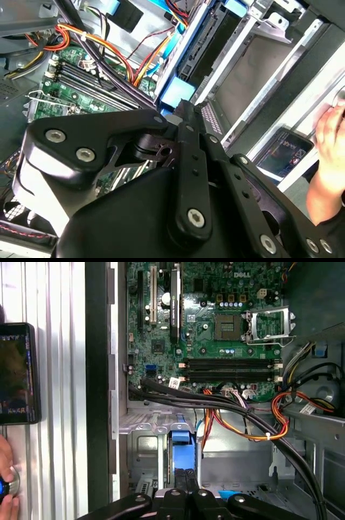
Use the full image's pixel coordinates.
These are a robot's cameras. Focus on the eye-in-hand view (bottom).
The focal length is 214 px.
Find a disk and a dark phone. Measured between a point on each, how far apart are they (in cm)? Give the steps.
Disk: at (180, 450), depth ≈ 20.2 cm
Dark phone: at (19, 372), depth ≈ 34.4 cm
Offset across the image ≈ 27.2 cm
Depth offset = 34.4 - 20.2 = 14.2 cm
Straight-line distance = √(offset across the image² + depth offset²) = √(27.2² + 14.2²) = 30.7 cm
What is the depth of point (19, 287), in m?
0.351
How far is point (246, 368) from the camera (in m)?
0.339
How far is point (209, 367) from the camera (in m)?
0.335
